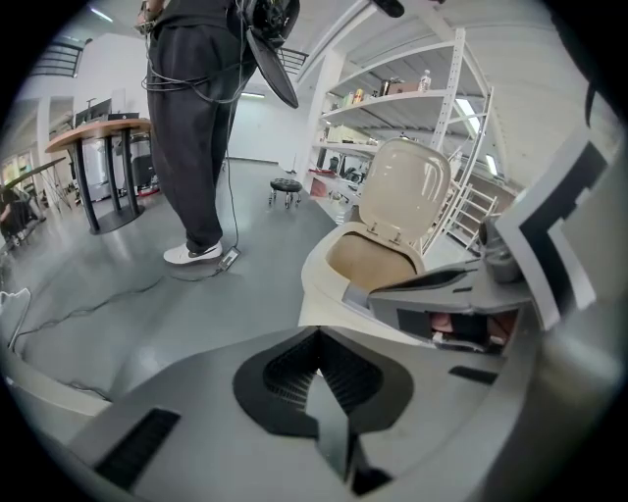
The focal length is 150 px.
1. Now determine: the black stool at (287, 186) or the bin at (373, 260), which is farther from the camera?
black stool
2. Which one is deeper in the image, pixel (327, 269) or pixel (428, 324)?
pixel (327, 269)
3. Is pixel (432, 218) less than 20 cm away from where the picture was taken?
no
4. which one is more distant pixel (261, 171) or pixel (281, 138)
pixel (281, 138)
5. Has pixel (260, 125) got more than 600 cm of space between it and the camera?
no
